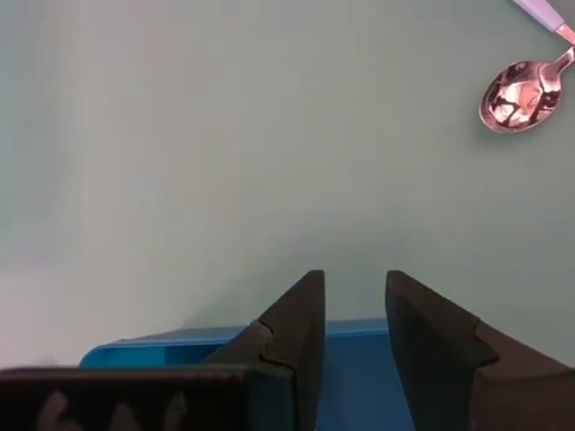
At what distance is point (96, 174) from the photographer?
28.8cm

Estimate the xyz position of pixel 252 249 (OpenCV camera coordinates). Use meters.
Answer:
(-0.023, 0.023, 0.258)

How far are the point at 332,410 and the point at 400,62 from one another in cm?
22.4

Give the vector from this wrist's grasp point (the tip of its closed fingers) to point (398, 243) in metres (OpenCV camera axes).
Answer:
(0.049, -0.003, 0.128)

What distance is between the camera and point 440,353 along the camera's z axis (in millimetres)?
67

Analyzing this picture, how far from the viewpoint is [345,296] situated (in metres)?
0.242

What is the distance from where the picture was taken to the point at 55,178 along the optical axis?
296 millimetres

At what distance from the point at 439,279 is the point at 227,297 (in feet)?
0.448

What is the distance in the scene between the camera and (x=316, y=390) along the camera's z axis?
8.5 centimetres

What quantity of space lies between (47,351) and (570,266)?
35.2 cm

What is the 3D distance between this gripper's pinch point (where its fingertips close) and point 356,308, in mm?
140

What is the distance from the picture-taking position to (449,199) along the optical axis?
0.757ft

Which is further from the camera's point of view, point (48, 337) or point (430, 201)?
point (48, 337)

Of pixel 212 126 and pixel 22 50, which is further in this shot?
pixel 22 50

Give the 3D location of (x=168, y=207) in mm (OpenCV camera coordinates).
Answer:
(-81, -5, 274)

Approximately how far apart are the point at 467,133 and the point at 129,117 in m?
0.229

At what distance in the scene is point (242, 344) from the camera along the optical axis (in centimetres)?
6.6

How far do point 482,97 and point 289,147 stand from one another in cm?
12.4

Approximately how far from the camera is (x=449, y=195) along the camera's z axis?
0.231 metres

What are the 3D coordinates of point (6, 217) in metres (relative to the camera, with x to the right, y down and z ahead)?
(-0.207, 0.001, 0.304)

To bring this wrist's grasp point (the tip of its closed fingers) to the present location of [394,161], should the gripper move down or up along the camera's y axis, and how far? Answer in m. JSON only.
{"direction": "up", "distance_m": 0.054}

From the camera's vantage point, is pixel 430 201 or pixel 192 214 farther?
pixel 192 214

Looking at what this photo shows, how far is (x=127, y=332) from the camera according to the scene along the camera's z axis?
0.906ft

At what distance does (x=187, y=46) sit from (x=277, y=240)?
0.493 ft

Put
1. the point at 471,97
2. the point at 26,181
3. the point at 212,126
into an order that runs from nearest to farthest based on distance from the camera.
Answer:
the point at 471,97 < the point at 212,126 < the point at 26,181

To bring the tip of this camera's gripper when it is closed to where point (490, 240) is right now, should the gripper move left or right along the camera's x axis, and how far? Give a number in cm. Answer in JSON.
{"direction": "right", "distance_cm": 10.3}

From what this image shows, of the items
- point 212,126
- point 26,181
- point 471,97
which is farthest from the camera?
point 26,181
